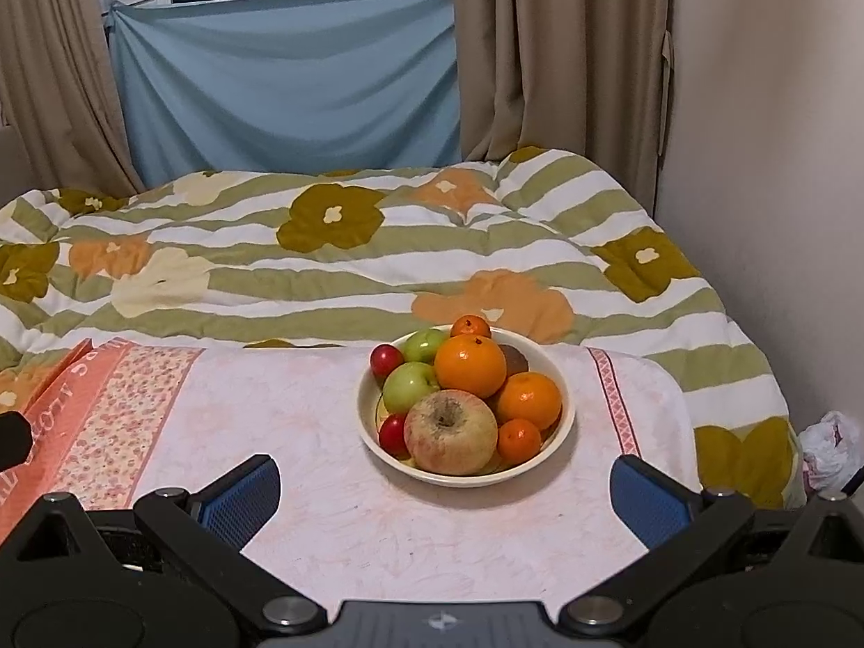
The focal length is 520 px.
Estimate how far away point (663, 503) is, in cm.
10.3
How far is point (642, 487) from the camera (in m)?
0.115
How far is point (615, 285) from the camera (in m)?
0.962
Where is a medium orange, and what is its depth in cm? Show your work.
Location: (520, 438)
Endpoints: (519, 419), (519, 463)
Size in the image = 463 - 419 = 44 px
Physical size ≈ 3.6 cm
Distance = focal length · physical size / size in the image = 520 · 3.6 / 44 = 42.5 cm
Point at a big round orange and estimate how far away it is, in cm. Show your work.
Location: (469, 362)
Endpoints: (435, 356), (505, 373)
Size in the image = √((505 - 435)² + (373 - 356)²) = 72 px
Physical size ≈ 6.1 cm
Distance = focal length · physical size / size in the image = 520 · 6.1 / 72 = 44.1 cm
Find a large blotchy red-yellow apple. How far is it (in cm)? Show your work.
Location: (450, 429)
Endpoints: (405, 432), (497, 432)
Size in the image = 497 - 405 = 92 px
Physical size ≈ 7.0 cm
Distance = focal length · physical size / size in the image = 520 · 7.0 / 92 = 39.6 cm
